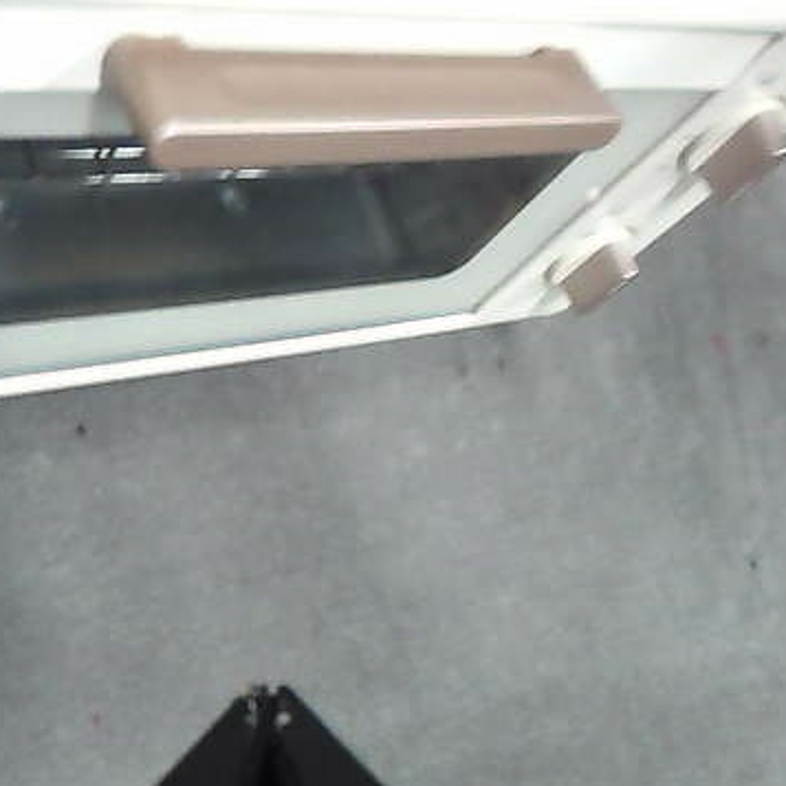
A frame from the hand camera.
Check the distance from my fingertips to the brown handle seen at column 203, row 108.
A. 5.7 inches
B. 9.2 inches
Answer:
A. 5.7 inches
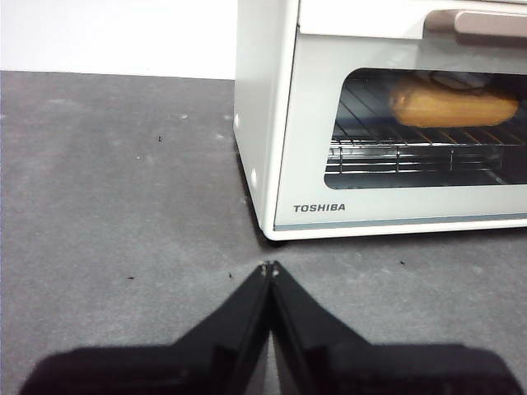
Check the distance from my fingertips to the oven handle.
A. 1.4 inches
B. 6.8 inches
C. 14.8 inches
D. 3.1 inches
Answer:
B. 6.8 inches
